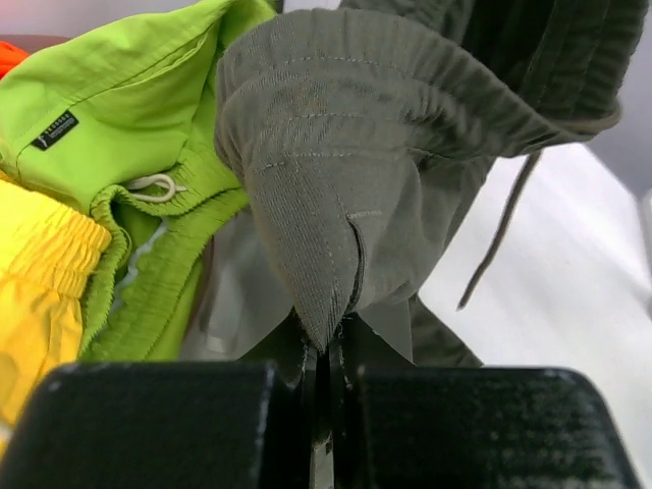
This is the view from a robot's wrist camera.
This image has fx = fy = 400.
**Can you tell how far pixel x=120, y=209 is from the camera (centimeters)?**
The depth is 29.4 centimeters.

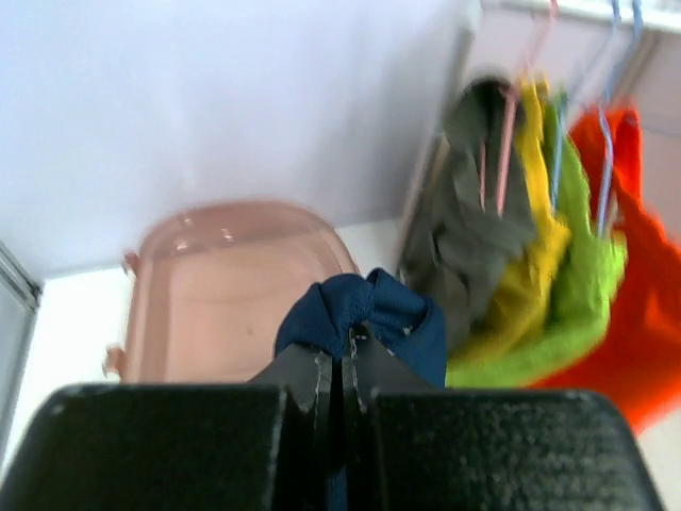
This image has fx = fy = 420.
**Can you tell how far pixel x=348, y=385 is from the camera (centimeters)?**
The depth is 7.2 centimeters.

